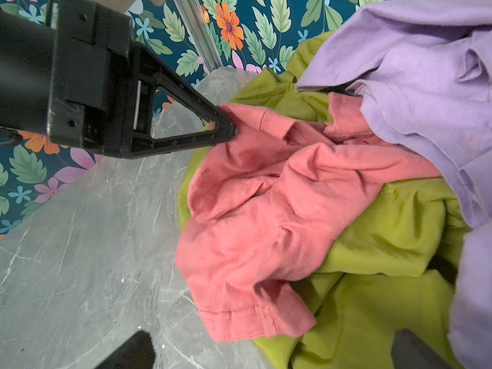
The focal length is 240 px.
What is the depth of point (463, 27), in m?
0.200
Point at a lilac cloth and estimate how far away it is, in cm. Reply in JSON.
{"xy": [484, 89], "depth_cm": 17.8}
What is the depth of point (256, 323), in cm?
19.2
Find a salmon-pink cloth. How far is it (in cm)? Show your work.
Location: (283, 184)
Edge pixels: (195, 302), (361, 103)
Apparent size = sqrt((361 - 195)^2 + (302 - 103)^2) = 259 px
Real size: about 23.8 cm
Depth = focal length * real size / apparent size = 240 * 23.8 / 259 = 22.1 cm
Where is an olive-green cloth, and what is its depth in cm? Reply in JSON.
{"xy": [375, 290], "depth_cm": 17.0}
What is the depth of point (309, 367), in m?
0.163
